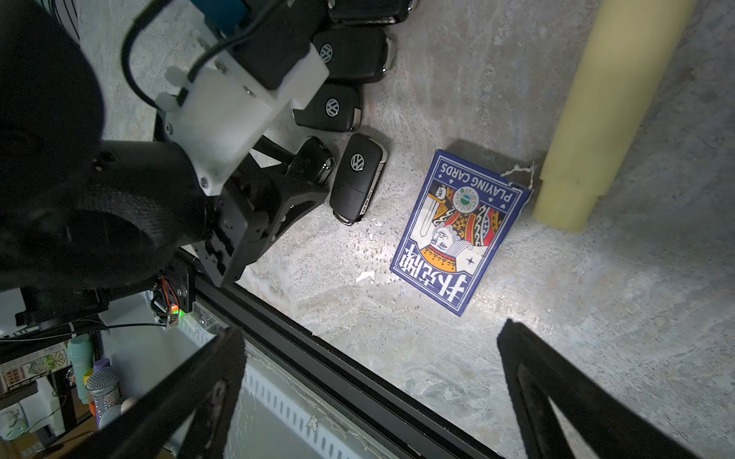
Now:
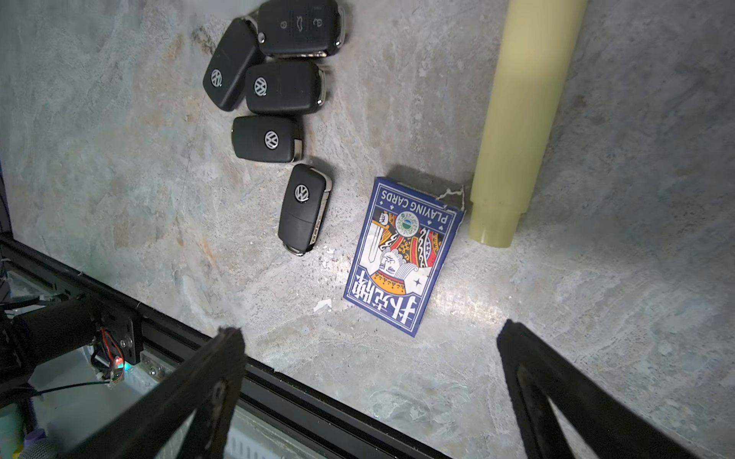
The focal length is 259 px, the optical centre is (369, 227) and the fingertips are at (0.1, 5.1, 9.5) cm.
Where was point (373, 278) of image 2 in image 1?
[422, 253]
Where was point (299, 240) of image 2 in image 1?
[350, 209]
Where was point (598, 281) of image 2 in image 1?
[681, 280]
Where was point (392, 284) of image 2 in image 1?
[443, 260]
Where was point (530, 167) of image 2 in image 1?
[617, 145]
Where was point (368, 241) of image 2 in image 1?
[422, 215]
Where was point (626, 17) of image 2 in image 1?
out of view
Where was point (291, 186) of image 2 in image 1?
[348, 155]
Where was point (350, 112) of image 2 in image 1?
[413, 82]
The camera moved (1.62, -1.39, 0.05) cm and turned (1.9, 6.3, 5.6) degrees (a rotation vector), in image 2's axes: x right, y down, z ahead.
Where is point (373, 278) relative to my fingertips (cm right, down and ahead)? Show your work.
Same point in image 1: (422, 253)
Lens distortion: small
Corrected for the turn = (422, 253) rotated by (-1.9, -6.3, -5.6) degrees = (396, 257)
Shift in x = 396 - 373 = 23 px
Pixels from centre = 396 - 369 = 27 px
Depth = (focal length · move right - pixels from centre · move ahead) / shift = (259 · 1.62 - 27 · 0.05) / 23 = (419.58 - 1.35) / 23 = 418.23 / 23 = 18.2 cm
Right of the camera ≈ 0.2 cm
Down from the camera ≈ 3.3 cm
From the fingertips = (right, down, depth) - fingertips = (0.2, 3.3, 18.2) - (0.1, 5.1, 9.5) = (0.1, -1.8, 8.7) cm
Between the fingers? no
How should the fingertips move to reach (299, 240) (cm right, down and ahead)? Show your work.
Same point in image 1: (350, 209)
Lens distortion: small
Corrected for the turn = (350, 209) rotated by (-1.9, -6.3, -5.6) degrees = (320, 221)
Shift in x = 320 - 299 = 21 px
Pixels from centre = 320 - 369 = -49 px
Depth = (focal length · move right - pixels from centre · move ahead) / shift = (259 · 1.62 - (-49) · 0.05) / 21 = (419.58 - (-2.45)) / 21 = 422.03 / 21 = 20.1 cm
Right of the camera = (x - centre x) · depth / focal length = (299 - 369) · 20.1 / 259 = -5.4 cm
Down from the camera = (y - centre y) · depth / focal length = (240 - 227) · 20.1 / 259 = 1.0 cm
From the fingertips = (right, down, depth) - fingertips = (-5.4, 1.0, 20.1) - (0.1, 5.1, 9.5) = (-5.5, -4.1, 10.6) cm
Between the fingers? no
